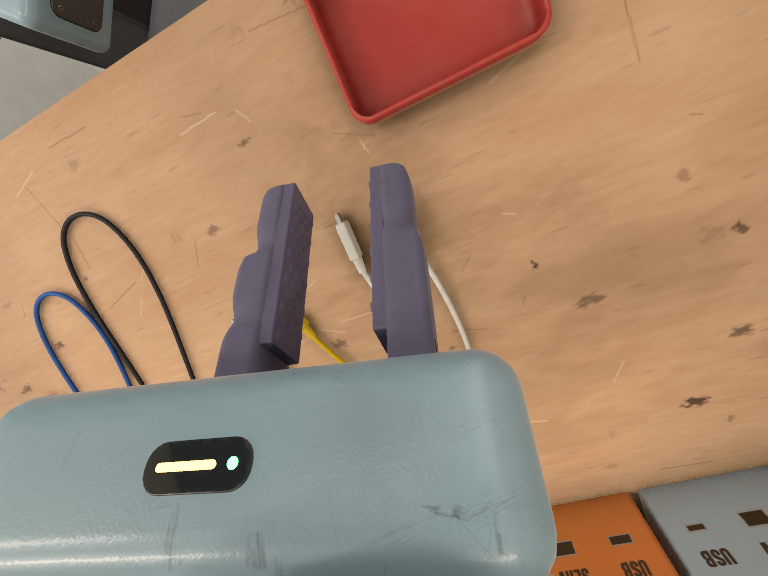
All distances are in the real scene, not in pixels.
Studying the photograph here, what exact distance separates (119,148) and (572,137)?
291mm

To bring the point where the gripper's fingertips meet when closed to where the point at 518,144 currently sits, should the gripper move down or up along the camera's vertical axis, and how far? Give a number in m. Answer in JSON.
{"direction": "up", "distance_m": 0.052}

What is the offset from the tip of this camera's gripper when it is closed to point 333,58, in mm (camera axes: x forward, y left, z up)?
(75, 24, 91)

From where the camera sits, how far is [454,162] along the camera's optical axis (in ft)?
0.709

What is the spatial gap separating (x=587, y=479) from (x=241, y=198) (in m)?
0.334

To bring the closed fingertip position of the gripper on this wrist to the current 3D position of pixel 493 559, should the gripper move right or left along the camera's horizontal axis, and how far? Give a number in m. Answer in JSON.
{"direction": "right", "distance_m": 0.017}

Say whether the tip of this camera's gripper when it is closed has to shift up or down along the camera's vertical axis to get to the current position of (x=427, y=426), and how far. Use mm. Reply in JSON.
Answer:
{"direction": "down", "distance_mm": 53}

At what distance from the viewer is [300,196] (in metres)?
0.114

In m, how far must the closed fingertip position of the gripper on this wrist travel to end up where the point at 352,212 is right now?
0.122

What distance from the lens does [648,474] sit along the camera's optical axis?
268 mm

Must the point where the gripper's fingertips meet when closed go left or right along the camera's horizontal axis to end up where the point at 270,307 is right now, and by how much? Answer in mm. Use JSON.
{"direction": "left", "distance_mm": 25}

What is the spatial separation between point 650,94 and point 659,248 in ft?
0.289

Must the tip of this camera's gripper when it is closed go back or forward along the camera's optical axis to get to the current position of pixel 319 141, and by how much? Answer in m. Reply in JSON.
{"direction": "forward", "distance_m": 0.108}

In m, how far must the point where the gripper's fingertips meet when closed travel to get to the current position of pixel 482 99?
0.132

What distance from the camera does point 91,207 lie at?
0.843 feet

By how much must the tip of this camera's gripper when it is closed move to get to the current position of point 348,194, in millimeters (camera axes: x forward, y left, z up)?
(116, 20, 28)

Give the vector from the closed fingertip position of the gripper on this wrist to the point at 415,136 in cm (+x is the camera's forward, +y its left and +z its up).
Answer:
(10.0, -2.3, 5.9)

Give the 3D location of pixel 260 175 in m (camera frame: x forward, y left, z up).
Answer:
(0.234, 0.082, 0.075)

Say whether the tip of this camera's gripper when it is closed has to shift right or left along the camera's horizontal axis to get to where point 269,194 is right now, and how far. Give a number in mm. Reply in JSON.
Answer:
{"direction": "left", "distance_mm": 32}

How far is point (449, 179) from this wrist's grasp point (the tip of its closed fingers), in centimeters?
11.9
